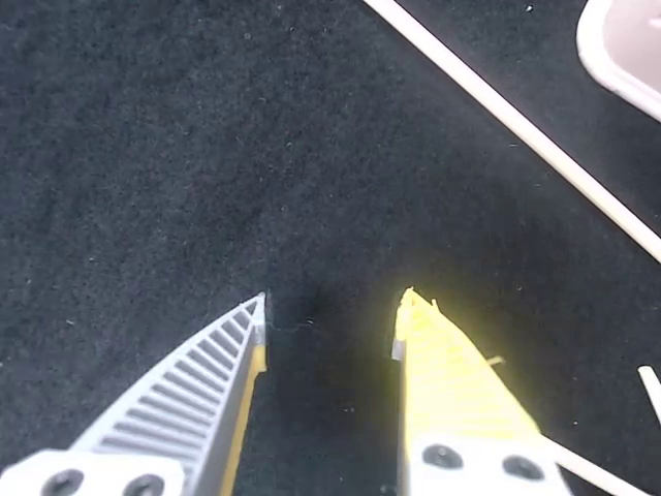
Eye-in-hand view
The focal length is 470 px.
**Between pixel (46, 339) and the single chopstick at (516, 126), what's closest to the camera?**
pixel (46, 339)

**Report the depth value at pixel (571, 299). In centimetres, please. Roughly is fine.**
16 centimetres

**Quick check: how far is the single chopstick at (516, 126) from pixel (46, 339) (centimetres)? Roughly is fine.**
16 centimetres

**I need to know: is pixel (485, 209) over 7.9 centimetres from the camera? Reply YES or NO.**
YES

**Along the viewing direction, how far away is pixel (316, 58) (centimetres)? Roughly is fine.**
15 centimetres

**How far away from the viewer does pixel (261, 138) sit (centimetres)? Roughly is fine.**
15 centimetres

